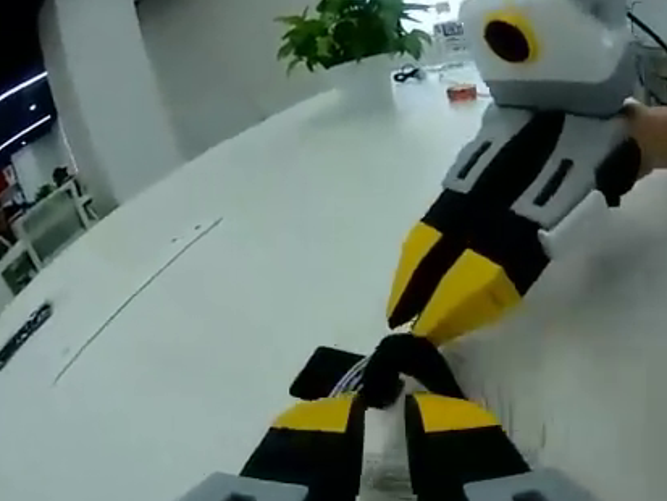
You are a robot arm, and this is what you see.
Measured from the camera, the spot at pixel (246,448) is fourteen centimetres away.
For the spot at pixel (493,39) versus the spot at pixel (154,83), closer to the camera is the spot at pixel (493,39).
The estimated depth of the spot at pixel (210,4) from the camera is two hundred twenty-nine centimetres.
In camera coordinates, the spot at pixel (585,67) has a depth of nine centimetres.
